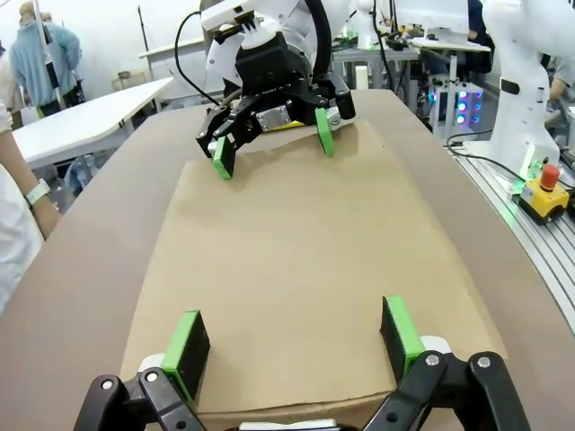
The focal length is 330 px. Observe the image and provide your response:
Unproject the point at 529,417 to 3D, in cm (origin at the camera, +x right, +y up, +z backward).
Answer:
(16.9, -13.8, -15.1)

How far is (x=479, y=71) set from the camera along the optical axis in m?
1.979

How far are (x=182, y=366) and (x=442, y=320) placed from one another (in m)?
0.112

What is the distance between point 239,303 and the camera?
0.520 feet

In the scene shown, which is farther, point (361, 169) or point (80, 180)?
point (80, 180)

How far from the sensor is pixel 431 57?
2.030 m

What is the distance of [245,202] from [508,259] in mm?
256

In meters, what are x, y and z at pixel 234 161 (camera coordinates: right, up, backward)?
(-0.048, 0.055, -0.295)

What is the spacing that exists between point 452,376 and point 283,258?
110 mm

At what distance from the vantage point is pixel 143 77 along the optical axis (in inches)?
115.05

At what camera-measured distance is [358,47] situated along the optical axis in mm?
1938

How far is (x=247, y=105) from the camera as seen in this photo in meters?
0.308

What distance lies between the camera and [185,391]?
0.343 feet

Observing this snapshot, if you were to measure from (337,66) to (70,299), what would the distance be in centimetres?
209.3

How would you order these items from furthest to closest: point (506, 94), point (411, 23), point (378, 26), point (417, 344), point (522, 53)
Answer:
point (378, 26) → point (411, 23) → point (506, 94) → point (522, 53) → point (417, 344)

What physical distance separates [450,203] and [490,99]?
319.1cm

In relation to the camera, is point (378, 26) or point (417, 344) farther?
point (378, 26)

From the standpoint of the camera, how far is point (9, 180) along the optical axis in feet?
1.212

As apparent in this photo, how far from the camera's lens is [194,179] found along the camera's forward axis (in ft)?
0.929

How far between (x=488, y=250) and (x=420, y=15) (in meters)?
2.321

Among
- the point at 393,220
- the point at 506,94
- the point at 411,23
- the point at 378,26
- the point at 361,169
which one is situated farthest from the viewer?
the point at 378,26

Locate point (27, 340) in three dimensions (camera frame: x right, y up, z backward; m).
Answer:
(-0.269, -0.124, -0.243)

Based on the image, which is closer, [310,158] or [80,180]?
[310,158]
